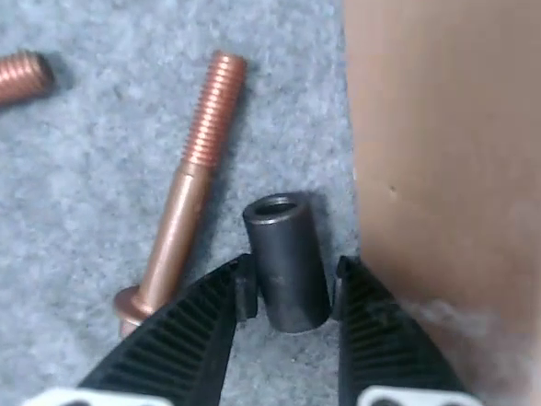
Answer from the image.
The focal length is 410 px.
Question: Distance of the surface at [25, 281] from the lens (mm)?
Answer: 105 millimetres

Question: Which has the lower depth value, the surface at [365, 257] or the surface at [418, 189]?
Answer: the surface at [418, 189]

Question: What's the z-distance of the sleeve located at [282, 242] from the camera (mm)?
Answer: 97 millimetres

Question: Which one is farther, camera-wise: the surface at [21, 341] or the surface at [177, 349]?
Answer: the surface at [21, 341]

